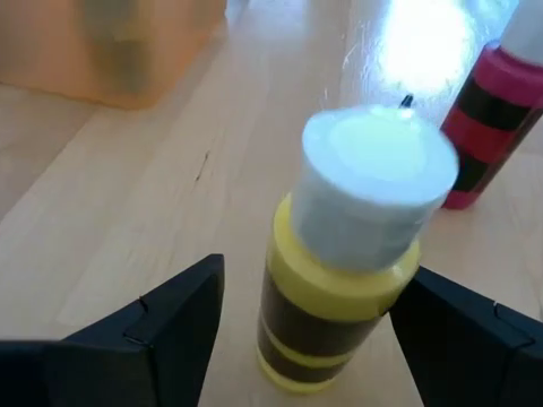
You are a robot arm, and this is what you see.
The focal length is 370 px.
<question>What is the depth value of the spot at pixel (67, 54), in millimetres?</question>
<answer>194 mm from the camera.</answer>
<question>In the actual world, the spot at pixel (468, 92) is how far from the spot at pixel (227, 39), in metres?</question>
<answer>The distance is about 0.199 m.</answer>
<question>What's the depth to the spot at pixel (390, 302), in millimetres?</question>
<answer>78 mm.</answer>
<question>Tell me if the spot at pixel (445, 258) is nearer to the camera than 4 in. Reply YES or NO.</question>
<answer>NO</answer>
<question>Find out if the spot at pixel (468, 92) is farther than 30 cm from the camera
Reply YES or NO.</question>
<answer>NO</answer>
